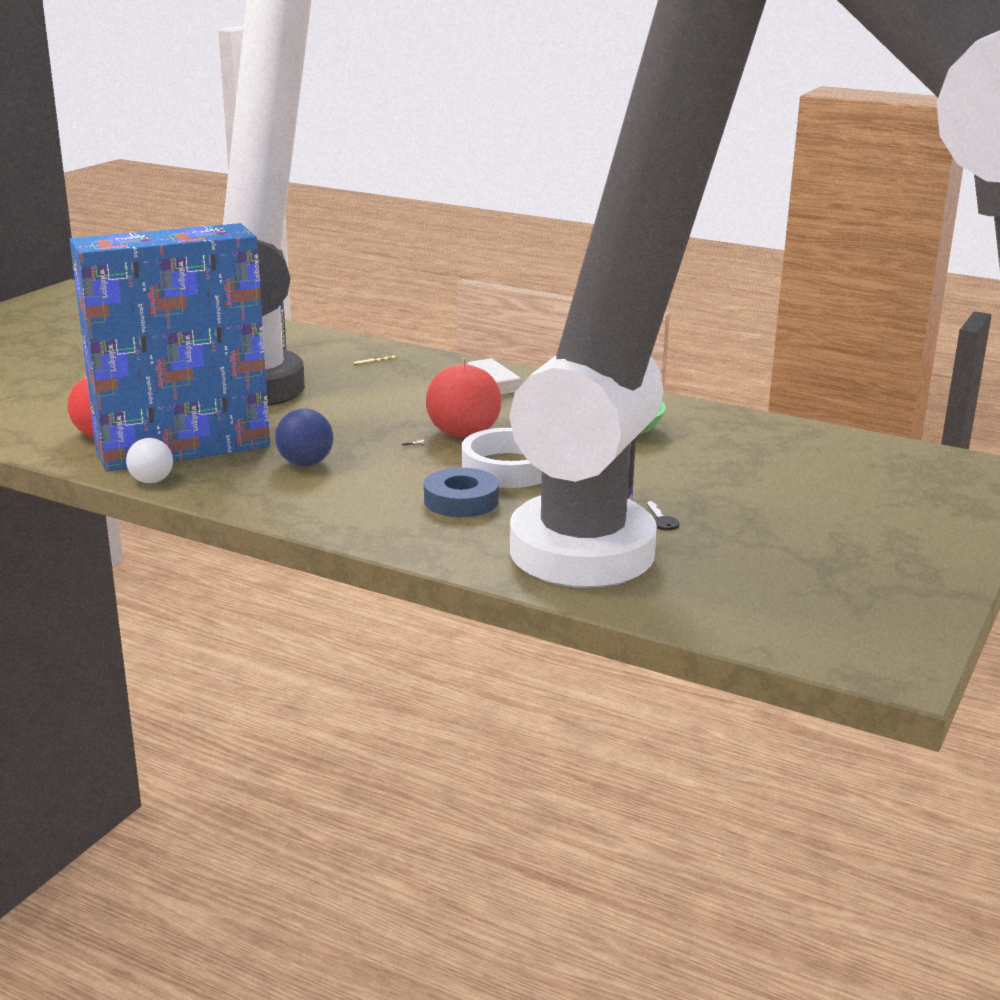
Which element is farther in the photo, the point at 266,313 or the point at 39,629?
the point at 39,629

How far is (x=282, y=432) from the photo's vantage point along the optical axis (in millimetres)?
1320

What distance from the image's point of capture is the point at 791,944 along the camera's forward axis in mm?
2051

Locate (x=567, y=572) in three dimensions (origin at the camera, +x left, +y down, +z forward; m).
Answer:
(-0.055, 0.059, 1.122)

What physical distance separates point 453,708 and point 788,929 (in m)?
0.788

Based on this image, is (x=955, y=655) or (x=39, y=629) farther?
(x=39, y=629)

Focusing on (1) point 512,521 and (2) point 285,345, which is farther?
(2) point 285,345

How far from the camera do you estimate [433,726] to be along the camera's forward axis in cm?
255.4

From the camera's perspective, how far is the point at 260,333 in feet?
4.394

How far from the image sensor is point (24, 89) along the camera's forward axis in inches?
70.37

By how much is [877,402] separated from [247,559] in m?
1.708

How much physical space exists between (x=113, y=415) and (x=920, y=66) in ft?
2.601

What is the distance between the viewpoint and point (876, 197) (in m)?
3.453

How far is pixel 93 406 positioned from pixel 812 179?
2.592 meters

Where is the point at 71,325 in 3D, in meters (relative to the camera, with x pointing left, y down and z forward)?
(0.544, -0.221, 1.741)

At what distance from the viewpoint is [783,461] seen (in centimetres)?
137.3

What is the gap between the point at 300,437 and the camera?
1.313 meters
